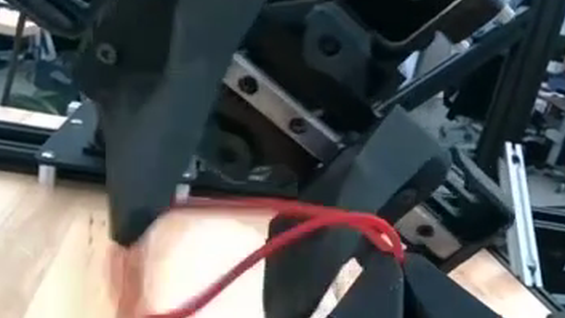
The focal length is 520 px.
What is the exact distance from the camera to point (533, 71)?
19.22 inches

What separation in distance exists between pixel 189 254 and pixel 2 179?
0.173m

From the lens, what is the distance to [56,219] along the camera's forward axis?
0.396 metres

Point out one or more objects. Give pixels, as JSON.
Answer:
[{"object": "red rubber band", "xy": [268, 246]}]

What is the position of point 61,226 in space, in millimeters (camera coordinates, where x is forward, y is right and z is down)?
(390, -155, 49)

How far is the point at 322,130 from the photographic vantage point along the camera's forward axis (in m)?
0.170

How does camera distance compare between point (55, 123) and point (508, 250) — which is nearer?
point (508, 250)

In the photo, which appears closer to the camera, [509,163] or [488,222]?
[488,222]

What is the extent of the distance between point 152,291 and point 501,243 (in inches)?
14.03

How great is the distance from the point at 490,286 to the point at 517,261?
59mm

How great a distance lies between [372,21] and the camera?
0.167 meters

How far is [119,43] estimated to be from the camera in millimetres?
146

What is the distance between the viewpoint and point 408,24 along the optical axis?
0.164m

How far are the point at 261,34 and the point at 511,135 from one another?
0.422 m

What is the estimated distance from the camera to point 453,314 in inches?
2.86

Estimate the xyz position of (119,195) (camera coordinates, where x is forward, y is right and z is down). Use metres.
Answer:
(0.102, -0.030, 0.007)

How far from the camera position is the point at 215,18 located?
13.3 centimetres

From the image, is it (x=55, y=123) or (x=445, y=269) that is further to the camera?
(x=55, y=123)
